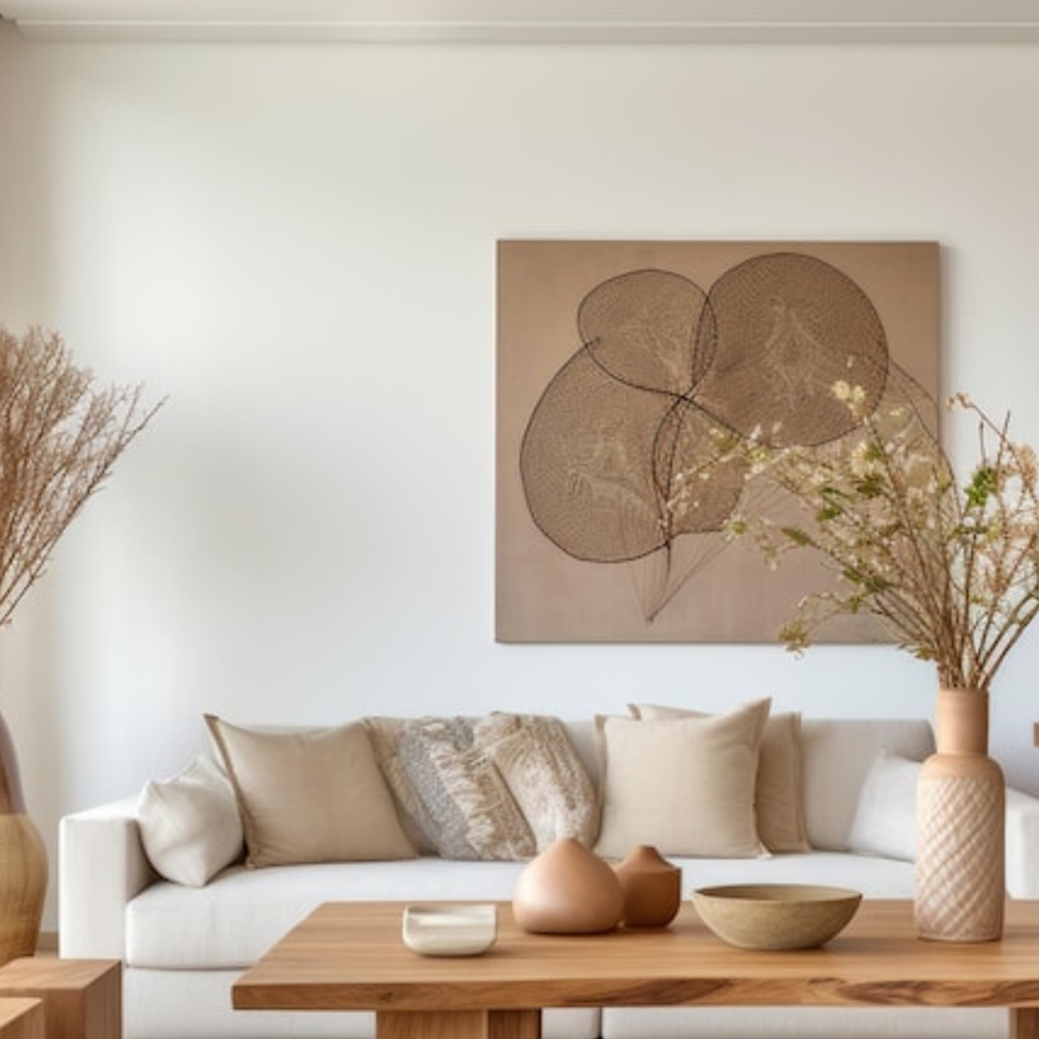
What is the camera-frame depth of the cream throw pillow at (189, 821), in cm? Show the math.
Edges: (150, 782), (206, 885)
True span across the view: about 28.9 cm
Span in the image = sqrt((206 - 150)^2 + (885 - 782)^2) = 117 px
Focal length: about 1820 px
Distance from the camera = focal length * true span / span in the image = 1820 * 28.9 / 117 = 449.6 cm
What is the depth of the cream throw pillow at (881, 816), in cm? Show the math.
Edges: (898, 756), (880, 857)
True span across the view: about 27.7 cm
Span in the image = sqrt((898 - 880)^2 + (857 - 756)^2) = 103 px
Distance from the camera = focal length * true span / span in the image = 1820 * 27.7 / 103 = 489.5 cm
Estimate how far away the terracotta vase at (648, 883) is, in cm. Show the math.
Edges: (648, 845), (648, 930)
True span across the view: about 14.9 cm
Span in the image = 930 - 845 = 85 px
Distance from the camera = focal length * true span / span in the image = 1820 * 14.9 / 85 = 319.0 cm
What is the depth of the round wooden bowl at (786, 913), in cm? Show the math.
Edges: (690, 899), (862, 899)
True span across the view: about 27.5 cm
Span in the image = 862 - 690 = 172 px
Distance from the camera = focal length * true span / span in the image = 1820 * 27.5 / 172 = 291.0 cm
